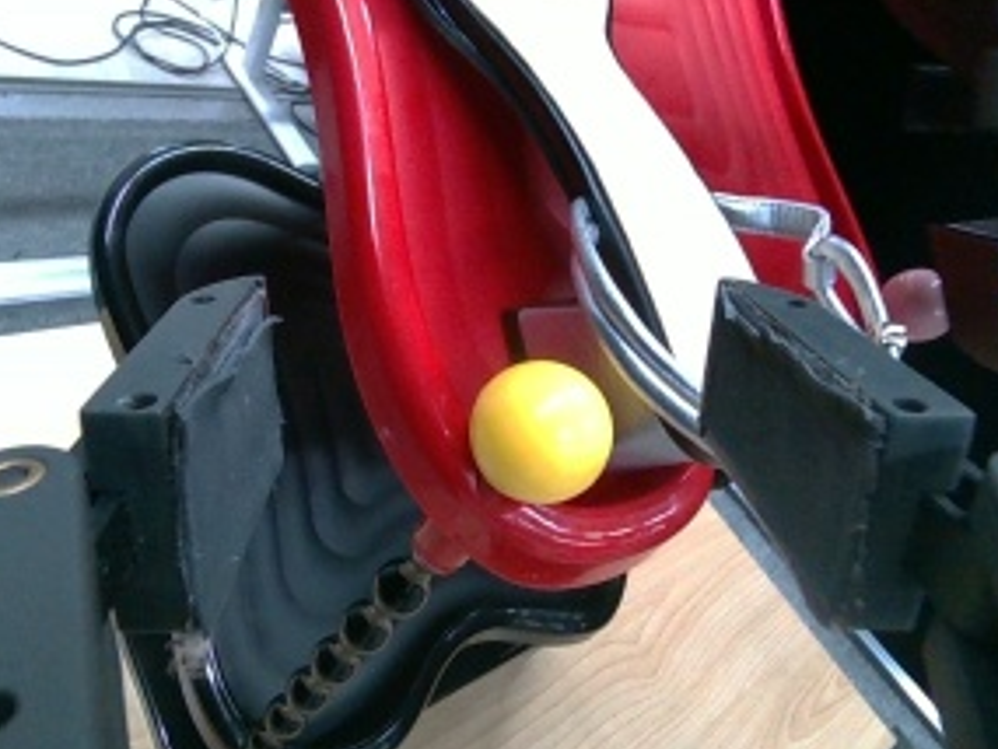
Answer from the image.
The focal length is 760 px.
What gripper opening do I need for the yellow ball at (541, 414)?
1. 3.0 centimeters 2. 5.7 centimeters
1
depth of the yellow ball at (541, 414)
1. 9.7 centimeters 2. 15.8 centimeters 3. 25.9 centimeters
2
